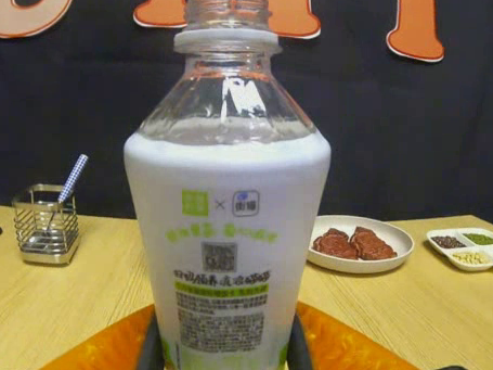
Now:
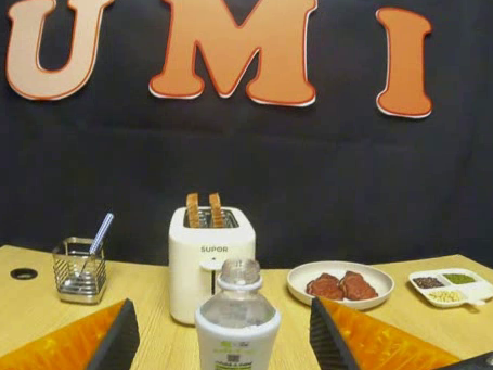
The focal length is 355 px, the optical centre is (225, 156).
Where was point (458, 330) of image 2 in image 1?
[488, 296]
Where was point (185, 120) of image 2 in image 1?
[173, 53]
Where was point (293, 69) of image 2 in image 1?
[295, 0]
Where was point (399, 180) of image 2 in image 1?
[410, 129]
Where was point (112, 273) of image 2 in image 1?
[86, 229]
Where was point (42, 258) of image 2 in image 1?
[9, 214]
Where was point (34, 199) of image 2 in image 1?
[4, 149]
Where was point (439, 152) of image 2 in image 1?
[451, 102]
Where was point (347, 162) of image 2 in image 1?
[354, 105]
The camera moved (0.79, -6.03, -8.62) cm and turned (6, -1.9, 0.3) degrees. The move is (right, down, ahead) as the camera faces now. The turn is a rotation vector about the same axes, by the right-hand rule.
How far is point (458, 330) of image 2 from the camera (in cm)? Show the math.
Same point in image 1: (488, 296)
Lens distortion: too large to triangulate
Estimated depth ≈ 36.9 cm
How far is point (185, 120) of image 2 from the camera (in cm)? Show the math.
Same point in image 1: (173, 53)
Lens distortion: too large to triangulate
Estimated depth ≈ 70.1 cm
